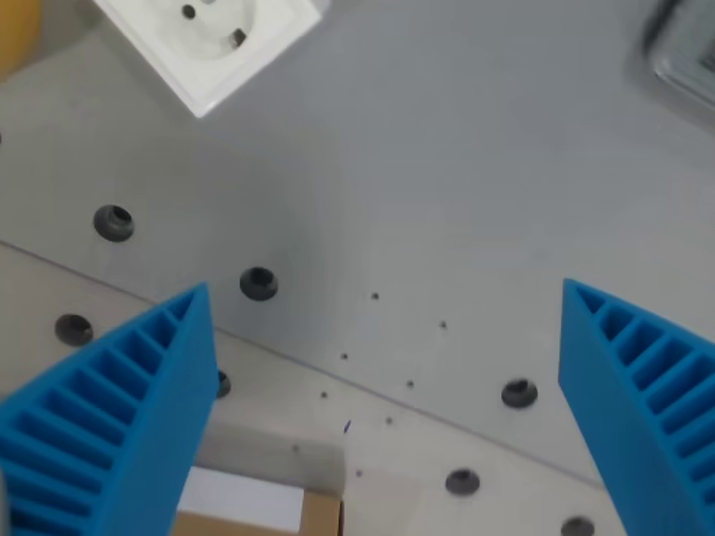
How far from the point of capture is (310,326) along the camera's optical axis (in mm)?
424

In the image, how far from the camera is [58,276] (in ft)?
1.37

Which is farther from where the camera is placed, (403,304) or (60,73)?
(403,304)

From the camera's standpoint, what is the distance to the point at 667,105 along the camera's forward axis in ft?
1.23

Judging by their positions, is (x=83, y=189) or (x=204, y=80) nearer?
(x=204, y=80)

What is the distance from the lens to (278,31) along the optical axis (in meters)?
0.32

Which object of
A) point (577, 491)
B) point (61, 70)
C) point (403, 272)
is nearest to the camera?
point (61, 70)

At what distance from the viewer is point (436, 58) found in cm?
37.1

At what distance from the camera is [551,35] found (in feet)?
1.20

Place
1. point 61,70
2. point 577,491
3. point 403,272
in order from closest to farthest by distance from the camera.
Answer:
1. point 61,70
2. point 403,272
3. point 577,491

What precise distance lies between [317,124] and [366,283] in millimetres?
79

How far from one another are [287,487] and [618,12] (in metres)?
0.28

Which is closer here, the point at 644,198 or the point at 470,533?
the point at 644,198

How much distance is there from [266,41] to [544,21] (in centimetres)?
11.8

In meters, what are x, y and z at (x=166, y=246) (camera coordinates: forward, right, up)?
(0.409, -0.088, 0.010)

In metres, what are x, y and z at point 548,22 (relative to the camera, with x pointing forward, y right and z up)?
(0.364, 0.078, 0.101)

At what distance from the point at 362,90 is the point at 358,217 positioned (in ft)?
0.19

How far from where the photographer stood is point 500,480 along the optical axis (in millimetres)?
457

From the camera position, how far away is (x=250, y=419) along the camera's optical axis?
0.45 m

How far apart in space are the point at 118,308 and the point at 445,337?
0.515 ft

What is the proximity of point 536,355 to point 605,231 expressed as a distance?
0.07 meters

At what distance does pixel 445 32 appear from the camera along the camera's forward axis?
367 millimetres

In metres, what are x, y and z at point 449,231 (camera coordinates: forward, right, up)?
(0.402, 0.042, 0.017)
